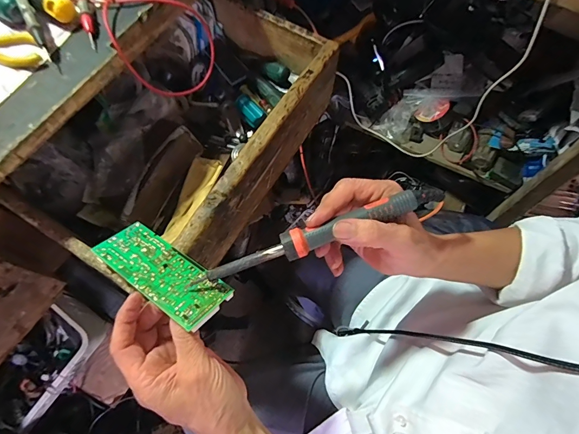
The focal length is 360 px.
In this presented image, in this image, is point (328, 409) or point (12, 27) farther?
point (328, 409)

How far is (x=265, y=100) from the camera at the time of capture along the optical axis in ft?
1.72

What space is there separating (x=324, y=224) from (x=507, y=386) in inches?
7.94

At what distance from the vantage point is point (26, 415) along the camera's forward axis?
2.441 ft

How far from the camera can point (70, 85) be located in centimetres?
33.9

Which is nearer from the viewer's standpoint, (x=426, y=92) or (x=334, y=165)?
(x=426, y=92)

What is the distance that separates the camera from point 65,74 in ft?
1.14

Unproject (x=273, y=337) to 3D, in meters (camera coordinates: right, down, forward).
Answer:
(-0.047, 0.351, 1.035)

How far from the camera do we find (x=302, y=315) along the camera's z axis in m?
0.97

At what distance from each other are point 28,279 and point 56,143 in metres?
0.17

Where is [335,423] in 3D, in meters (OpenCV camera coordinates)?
(0.060, 0.272, 0.467)

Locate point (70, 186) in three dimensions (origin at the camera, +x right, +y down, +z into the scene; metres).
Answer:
(-0.278, -0.038, 0.452)

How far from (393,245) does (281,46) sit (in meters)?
0.36

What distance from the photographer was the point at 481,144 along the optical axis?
70.9cm

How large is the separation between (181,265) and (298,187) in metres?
0.69

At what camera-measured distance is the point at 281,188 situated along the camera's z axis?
1004mm

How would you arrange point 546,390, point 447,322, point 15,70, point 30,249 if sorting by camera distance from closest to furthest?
point 546,390, point 15,70, point 447,322, point 30,249

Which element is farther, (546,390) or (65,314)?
(65,314)

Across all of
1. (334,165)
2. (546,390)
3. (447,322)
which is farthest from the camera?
(334,165)

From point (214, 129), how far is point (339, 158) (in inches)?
21.61

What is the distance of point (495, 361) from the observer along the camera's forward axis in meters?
0.30

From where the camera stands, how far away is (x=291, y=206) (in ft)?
3.70

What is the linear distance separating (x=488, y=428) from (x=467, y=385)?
1.37 inches
